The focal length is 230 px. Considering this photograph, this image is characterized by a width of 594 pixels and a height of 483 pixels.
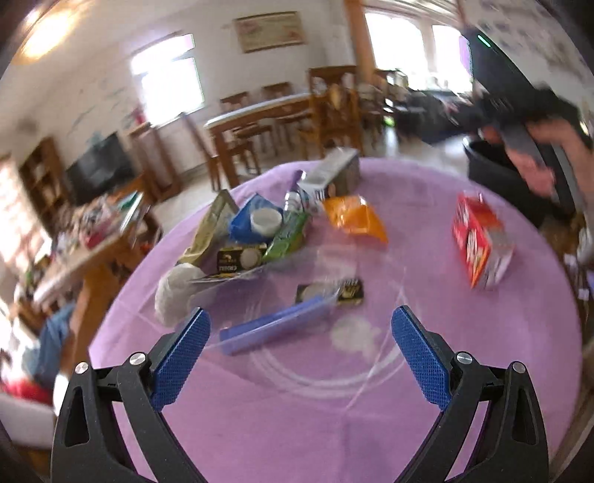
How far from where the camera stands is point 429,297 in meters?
0.172

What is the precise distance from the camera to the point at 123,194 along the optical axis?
7.694 feet

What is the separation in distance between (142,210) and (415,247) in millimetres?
2018

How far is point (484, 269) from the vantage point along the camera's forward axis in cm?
14.4

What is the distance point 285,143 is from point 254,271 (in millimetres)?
3120

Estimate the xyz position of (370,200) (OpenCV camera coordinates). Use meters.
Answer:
(0.097, -0.064, 0.294)

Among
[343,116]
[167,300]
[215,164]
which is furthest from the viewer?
[215,164]

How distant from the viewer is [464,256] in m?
0.182

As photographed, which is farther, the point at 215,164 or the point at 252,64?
the point at 252,64

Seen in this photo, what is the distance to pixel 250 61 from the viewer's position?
2.388 metres

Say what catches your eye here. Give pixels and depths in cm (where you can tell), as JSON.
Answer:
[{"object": "black packet", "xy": [351, 291], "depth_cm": 19.3}, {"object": "long grey box", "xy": [333, 171], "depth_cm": 28.2}, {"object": "dark bin", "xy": [493, 159]}, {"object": "blue zip strip", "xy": [275, 326], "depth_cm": 17.3}, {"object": "purple cloth", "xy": [384, 427], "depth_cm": 10.6}, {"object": "red carton", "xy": [479, 245], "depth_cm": 14.9}]

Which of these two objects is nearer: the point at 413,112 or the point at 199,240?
the point at 199,240

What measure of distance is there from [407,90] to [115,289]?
3166 millimetres

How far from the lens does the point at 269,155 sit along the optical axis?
9.335 feet

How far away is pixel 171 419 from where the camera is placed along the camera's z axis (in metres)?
0.125

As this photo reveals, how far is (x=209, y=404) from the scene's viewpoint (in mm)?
136

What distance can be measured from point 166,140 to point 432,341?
11.346 ft

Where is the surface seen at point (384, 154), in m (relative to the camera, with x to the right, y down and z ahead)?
(0.920, -1.012, 2.204)
